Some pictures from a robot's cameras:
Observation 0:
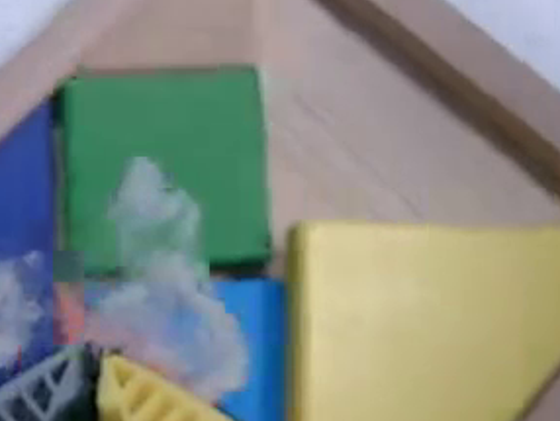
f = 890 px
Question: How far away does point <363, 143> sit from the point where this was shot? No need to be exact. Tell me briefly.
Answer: The depth of point <363, 143> is 16 cm.

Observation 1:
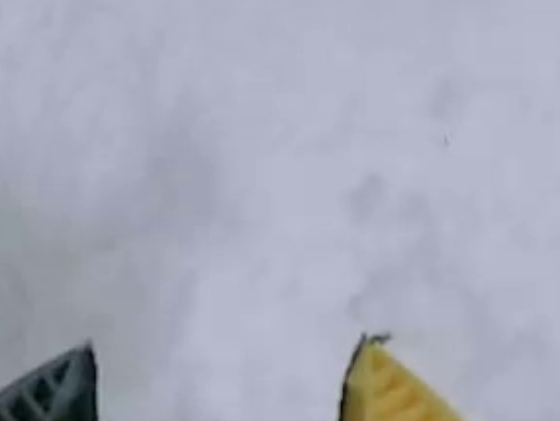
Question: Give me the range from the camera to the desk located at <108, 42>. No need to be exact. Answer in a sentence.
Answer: In this image, the depth of the desk located at <108, 42> is roughly 17 cm.

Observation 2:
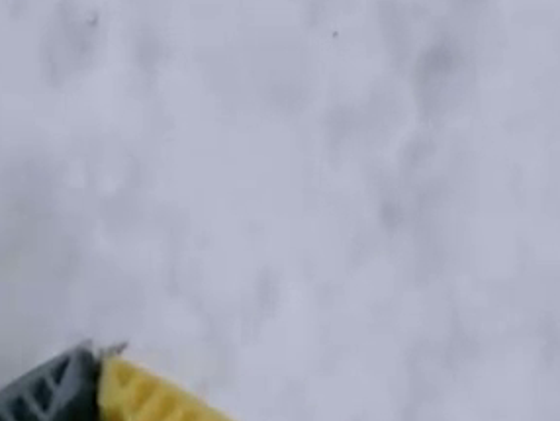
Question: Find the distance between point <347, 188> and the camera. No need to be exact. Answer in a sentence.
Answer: Relative to the camera, point <347, 188> sits at a depth of 15 cm.

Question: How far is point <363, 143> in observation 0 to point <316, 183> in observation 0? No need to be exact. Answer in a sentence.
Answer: The actual distance between point <363, 143> in observation 0 and point <316, 183> in observation 0 is close to 1 cm.

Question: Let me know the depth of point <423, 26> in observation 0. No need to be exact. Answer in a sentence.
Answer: Looking through the camera, point <423, 26> in observation 0 is about 16 cm away.

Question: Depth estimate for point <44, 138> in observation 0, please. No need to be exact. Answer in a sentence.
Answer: Looking through the camera, point <44, 138> in observation 0 is about 15 cm away.

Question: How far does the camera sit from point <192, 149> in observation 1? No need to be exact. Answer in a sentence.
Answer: Looking through the camera, point <192, 149> in observation 1 is about 17 cm away.

